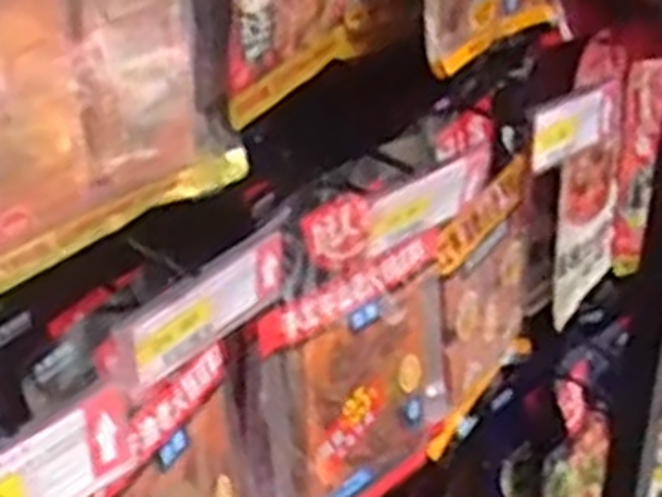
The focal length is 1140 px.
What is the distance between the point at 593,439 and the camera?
3.584 feet

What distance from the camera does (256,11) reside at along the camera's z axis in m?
0.594

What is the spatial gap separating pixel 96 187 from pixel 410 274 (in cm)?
28.7

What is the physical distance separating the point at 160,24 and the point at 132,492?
0.800 ft

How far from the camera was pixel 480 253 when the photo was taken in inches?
33.54

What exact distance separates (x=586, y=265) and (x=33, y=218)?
1.968ft

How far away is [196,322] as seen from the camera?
1.795 feet

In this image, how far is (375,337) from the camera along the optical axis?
0.759 metres

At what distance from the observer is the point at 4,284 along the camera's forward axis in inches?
20.34

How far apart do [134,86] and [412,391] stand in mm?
350

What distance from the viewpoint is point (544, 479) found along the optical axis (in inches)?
40.33

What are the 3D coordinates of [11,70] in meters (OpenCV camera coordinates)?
(-0.137, -0.076, 0.486)

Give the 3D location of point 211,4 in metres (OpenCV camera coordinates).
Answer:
(-0.060, -0.122, 0.568)

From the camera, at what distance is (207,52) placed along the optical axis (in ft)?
1.910

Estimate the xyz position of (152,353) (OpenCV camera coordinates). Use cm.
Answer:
(-8.4, 4.9, 53.5)

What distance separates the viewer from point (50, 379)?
1.788 feet

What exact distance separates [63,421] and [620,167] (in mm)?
709
